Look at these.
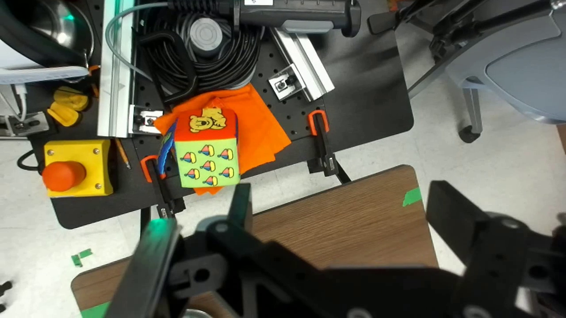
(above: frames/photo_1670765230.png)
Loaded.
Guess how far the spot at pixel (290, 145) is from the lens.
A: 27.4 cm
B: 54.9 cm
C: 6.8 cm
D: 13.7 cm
B
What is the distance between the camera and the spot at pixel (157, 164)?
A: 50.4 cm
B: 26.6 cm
A
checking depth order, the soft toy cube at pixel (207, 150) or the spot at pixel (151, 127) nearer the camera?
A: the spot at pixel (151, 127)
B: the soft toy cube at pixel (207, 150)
B
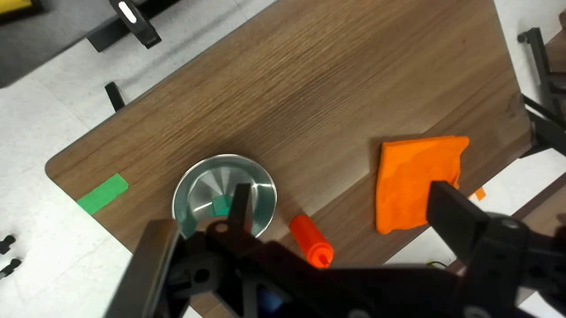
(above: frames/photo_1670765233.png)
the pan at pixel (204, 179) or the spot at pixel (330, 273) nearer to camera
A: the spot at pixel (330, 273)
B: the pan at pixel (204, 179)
A
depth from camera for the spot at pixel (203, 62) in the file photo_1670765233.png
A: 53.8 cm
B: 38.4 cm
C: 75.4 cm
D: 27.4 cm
B
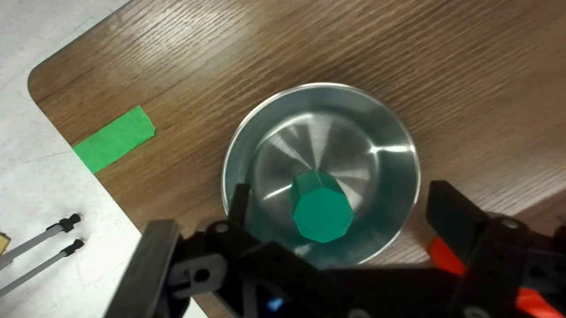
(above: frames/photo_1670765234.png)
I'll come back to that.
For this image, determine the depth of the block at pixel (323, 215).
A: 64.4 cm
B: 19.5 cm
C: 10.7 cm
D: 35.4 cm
B
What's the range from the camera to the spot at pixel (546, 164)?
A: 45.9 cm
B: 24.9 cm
B
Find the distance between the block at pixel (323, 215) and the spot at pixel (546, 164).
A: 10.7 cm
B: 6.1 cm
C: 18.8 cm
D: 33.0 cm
C
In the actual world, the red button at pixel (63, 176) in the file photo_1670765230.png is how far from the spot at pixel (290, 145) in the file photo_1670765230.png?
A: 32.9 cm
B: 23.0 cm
A
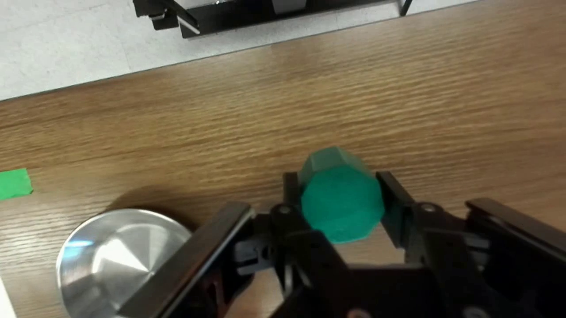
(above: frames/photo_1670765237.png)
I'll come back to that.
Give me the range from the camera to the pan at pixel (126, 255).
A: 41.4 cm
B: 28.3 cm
B
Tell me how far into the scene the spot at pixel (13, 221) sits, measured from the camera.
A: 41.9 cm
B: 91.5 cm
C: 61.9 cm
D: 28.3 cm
D
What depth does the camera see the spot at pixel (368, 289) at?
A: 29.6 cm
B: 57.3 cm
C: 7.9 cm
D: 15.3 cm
C
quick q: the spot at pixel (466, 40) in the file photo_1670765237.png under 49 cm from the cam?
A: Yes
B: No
A
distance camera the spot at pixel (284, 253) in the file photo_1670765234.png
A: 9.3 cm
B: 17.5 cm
A
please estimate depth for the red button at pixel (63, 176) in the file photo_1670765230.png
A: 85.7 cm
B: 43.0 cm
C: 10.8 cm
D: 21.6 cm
B
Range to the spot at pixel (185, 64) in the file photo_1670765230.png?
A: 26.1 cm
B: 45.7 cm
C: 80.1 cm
B
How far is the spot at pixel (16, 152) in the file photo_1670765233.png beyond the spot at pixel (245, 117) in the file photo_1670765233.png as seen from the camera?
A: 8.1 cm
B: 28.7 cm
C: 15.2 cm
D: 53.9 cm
D
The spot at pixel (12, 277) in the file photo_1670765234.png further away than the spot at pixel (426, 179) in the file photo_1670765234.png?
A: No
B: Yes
B
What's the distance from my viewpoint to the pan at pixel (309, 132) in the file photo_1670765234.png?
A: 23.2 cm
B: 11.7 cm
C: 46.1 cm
A
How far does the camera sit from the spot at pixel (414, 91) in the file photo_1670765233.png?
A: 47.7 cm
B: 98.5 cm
A
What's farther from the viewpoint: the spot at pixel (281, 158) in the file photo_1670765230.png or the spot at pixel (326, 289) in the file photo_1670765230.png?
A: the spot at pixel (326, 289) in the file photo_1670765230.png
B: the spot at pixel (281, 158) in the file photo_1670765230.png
B
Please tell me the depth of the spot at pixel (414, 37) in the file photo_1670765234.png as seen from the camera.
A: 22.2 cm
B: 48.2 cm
A
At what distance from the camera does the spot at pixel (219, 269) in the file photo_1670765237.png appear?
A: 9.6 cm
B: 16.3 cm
A
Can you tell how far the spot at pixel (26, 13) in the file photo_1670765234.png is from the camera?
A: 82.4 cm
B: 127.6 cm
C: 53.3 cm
A
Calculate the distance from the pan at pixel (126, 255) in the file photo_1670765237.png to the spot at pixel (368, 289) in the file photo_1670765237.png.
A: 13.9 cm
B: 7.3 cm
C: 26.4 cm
C
